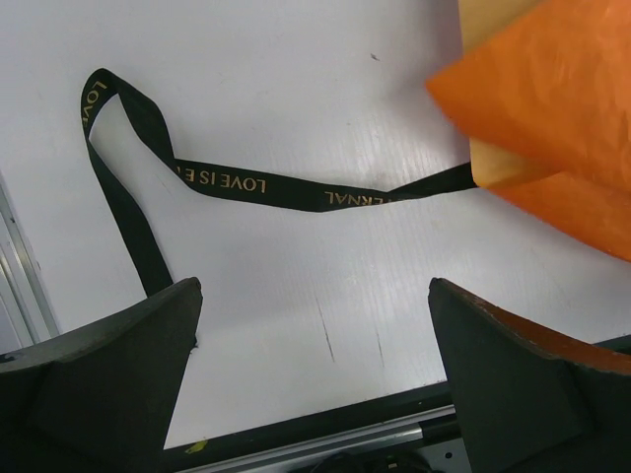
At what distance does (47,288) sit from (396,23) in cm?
33.1

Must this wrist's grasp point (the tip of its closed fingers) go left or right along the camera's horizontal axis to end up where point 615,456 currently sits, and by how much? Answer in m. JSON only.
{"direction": "right", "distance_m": 0.048}

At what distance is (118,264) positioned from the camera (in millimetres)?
299

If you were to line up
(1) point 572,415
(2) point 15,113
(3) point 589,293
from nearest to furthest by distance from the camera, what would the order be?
(1) point 572,415 < (2) point 15,113 < (3) point 589,293

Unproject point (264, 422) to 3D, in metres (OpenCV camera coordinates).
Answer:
(-0.045, 0.153, 0.328)

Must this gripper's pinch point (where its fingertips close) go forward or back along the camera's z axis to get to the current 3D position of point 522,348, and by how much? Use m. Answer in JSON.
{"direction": "back", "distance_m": 0.068}

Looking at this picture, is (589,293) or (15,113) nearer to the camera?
(15,113)

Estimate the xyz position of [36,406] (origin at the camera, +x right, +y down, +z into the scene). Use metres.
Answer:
(-0.046, 0.027, 0.063)

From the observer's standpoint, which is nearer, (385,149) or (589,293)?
(385,149)

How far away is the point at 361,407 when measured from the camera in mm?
329

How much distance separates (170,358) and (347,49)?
244mm

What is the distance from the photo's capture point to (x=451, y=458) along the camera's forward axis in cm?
34.2

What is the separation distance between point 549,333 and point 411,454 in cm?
30.2

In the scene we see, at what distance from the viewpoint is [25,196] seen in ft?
0.944

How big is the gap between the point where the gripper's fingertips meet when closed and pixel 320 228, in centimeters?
15.1

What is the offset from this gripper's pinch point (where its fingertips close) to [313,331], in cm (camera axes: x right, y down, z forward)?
(-0.2, 5.5, 16.4)

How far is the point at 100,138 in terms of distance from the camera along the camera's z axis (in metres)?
0.282

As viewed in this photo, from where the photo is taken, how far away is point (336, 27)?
273 mm

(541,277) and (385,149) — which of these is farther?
(541,277)

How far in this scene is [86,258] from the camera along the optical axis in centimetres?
29.7

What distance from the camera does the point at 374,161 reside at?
0.951 feet

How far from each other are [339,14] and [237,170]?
0.133m

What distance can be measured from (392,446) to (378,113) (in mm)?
278

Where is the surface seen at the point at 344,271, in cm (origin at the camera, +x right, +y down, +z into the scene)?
(2.2, 2.3, 30.5)

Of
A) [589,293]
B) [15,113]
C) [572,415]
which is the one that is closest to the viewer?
[572,415]

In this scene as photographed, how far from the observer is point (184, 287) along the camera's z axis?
13.3 centimetres

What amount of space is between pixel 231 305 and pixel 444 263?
0.565ft
